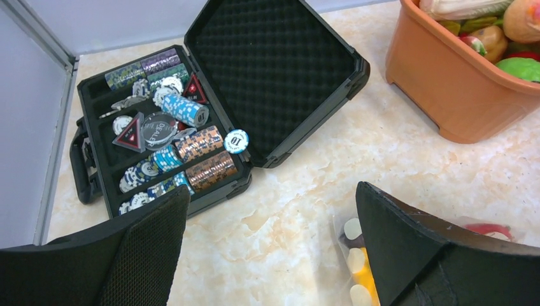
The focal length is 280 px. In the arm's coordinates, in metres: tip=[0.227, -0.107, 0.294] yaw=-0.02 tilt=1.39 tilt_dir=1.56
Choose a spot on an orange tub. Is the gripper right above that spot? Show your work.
Orange tub: pixel (475, 100)
Spot straight below the gripper: (282, 264)
Error right in the picture ≈ 0.274 m
Error up in the picture ≈ 0.199 m
Picture right, in the arm's axes = (cos(yaw), sin(yaw)) = (cos(-0.02), sin(-0.02)) = (1.000, -0.020)
Picture up, in the arm's axes = (-sin(yaw), cos(yaw)) = (0.020, 1.000)
Move = error right · picture right + error up · picture up = 0.274 · (1.000, -0.020) + 0.199 · (0.020, 1.000) = (0.278, 0.194) m
New position = tip + move = (0.227, -0.107) + (0.278, 0.194) = (0.505, 0.087) m
Distance to move = √(0.278² + 0.194²) = 0.339 m
Lined up (within 0.02 m)? 0.339 ≥ 0.02, so no
